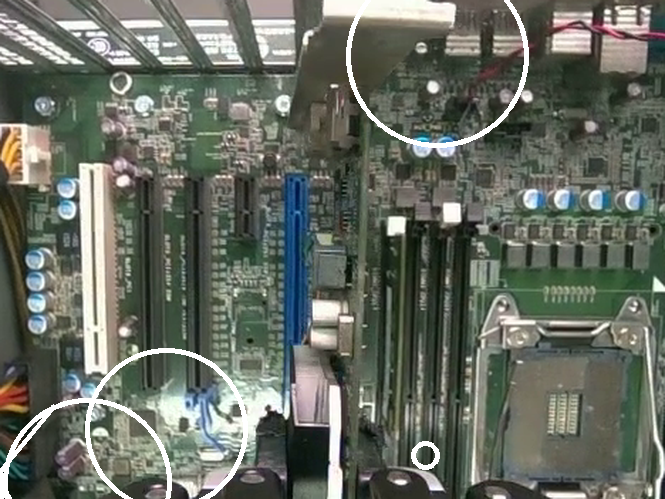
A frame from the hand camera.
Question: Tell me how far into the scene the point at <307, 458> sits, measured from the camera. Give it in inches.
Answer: 4.8 in.

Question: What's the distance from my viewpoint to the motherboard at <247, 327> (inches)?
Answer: 9.3 in.

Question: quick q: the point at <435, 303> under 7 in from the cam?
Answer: No.

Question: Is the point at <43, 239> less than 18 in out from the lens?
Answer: Yes.

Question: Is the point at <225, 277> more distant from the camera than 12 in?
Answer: No.

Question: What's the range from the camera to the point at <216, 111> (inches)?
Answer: 9.0 in.

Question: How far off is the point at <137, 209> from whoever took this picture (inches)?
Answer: 8.9 in.

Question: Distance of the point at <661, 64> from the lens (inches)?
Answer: 9.4 in.

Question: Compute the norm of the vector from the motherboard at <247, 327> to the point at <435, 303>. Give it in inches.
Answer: 3.1 in.

